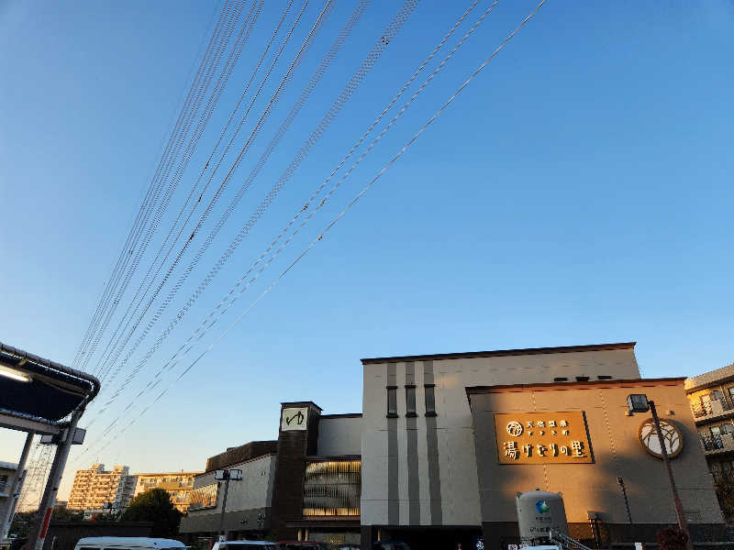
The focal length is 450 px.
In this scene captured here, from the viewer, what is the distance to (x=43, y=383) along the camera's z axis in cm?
1631

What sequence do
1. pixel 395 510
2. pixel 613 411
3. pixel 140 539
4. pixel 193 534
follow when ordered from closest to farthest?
1. pixel 140 539
2. pixel 613 411
3. pixel 395 510
4. pixel 193 534

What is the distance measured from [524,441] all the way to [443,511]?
9675mm

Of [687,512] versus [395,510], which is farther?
[395,510]

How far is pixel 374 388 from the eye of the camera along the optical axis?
39.9 meters

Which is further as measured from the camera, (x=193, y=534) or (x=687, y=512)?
(x=193, y=534)

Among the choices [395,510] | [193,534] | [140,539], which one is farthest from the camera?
[193,534]

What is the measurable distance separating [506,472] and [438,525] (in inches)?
354

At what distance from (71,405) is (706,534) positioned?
31789 mm

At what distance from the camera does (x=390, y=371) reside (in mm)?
40281

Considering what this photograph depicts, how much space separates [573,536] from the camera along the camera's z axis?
25.0 meters

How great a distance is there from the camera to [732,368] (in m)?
47.3

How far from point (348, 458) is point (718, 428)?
39.6m

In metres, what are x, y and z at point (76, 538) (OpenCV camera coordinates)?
(-26.00, 23.62, 40.09)

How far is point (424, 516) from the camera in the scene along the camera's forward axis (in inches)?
1329

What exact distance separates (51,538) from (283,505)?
20610 millimetres

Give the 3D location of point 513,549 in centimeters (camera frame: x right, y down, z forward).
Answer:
(800, 1502, 2447)

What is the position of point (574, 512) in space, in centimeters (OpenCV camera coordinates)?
(1201, 1376, 2588)

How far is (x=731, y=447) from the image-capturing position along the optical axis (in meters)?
44.8

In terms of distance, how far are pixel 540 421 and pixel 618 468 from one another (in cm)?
484

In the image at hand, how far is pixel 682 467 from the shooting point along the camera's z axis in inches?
1014

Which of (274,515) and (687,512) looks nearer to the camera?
(687,512)

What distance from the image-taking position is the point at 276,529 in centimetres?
3859
